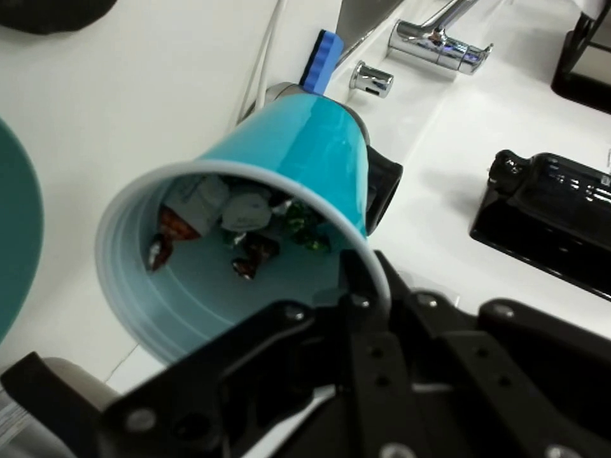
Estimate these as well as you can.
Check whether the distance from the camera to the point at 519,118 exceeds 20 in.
Yes.
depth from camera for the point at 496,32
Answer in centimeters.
Looks like 118.4 cm.
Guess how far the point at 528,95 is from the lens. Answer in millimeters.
It's roughly 1015 mm from the lens.
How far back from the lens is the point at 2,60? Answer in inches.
Estimated at 9.0 in.
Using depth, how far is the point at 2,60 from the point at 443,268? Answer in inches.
Just about 23.4 in.
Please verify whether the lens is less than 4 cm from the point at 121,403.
No.
